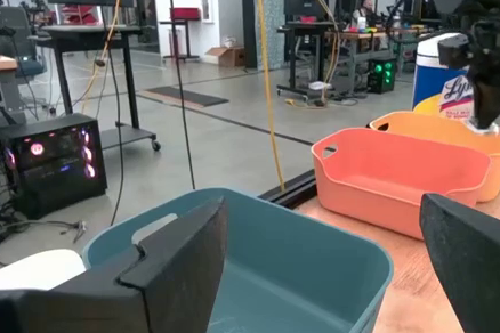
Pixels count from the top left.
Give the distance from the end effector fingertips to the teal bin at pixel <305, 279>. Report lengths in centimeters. 23.3 centimeters
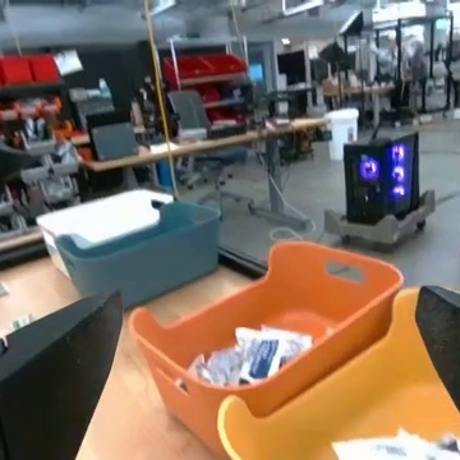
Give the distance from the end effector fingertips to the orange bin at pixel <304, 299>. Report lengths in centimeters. 32.9 centimeters
